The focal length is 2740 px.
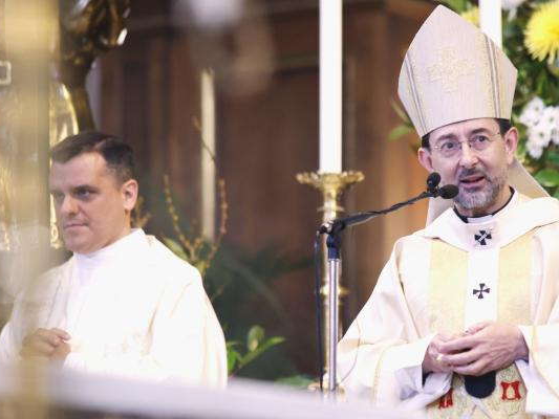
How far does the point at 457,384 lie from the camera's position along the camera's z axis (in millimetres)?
6759

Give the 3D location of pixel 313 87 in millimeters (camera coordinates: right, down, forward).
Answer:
(176, -641, 14374)

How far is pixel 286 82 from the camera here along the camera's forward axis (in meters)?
14.5

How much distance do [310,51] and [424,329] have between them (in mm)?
7311

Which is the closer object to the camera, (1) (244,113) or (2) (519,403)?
(2) (519,403)

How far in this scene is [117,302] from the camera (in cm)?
706

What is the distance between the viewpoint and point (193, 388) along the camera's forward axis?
2590 mm

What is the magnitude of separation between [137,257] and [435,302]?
2.57 feet

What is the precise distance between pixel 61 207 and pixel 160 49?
25.1 ft

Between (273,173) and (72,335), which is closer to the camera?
(72,335)

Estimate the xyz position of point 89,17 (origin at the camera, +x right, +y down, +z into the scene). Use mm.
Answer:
(-651, -661, 9418)

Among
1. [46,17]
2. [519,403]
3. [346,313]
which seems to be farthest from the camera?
[346,313]

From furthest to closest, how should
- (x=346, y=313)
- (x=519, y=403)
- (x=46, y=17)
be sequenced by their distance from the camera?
(x=346, y=313) > (x=519, y=403) > (x=46, y=17)

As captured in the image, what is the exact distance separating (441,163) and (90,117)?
9.22 feet

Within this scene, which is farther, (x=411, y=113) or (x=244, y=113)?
(x=244, y=113)

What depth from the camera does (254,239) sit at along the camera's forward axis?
47.4 ft

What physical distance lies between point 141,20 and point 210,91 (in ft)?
1.92

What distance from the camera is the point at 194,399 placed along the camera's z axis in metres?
2.59

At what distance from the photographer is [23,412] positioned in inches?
90.8

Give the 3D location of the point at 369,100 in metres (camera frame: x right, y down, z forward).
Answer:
(0.46, -0.55, 13.85)

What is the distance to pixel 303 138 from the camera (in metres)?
14.4

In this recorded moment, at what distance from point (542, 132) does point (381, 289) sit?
185 centimetres

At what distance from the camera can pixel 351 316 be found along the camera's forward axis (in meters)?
13.8
